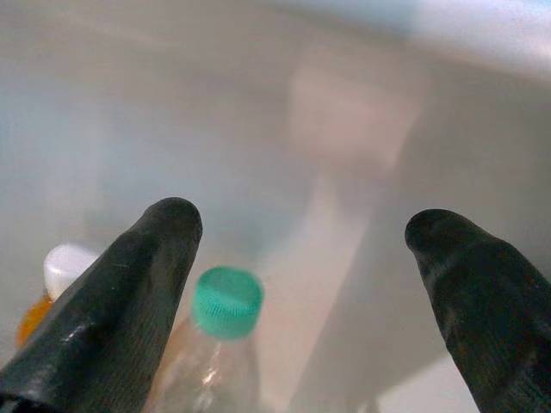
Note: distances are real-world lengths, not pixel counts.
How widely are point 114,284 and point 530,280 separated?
7.7 centimetres

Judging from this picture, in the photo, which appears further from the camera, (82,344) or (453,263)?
(453,263)

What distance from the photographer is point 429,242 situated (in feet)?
0.295

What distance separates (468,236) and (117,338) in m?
0.078

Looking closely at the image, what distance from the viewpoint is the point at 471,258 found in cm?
7.6

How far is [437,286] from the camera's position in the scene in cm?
8.3

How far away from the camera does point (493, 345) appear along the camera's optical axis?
64 millimetres

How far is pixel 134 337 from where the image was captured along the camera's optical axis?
61 millimetres

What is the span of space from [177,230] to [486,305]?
69mm

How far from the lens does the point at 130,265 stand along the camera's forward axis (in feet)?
0.210

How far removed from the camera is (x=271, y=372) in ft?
0.654

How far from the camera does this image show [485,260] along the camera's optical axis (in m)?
0.073

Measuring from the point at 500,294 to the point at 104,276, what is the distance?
0.074 m

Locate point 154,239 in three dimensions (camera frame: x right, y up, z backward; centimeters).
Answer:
(-2.4, -0.8, -7.2)

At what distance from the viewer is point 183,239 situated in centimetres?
8.6

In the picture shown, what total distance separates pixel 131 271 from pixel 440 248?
7.2 centimetres

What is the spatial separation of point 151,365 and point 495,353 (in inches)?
2.58

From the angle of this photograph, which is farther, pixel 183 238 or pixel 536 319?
pixel 183 238

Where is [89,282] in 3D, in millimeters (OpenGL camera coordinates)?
(-32, -14, -60)

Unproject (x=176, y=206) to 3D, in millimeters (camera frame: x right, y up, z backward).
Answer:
(-25, -1, -93)

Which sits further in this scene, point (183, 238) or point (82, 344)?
point (183, 238)
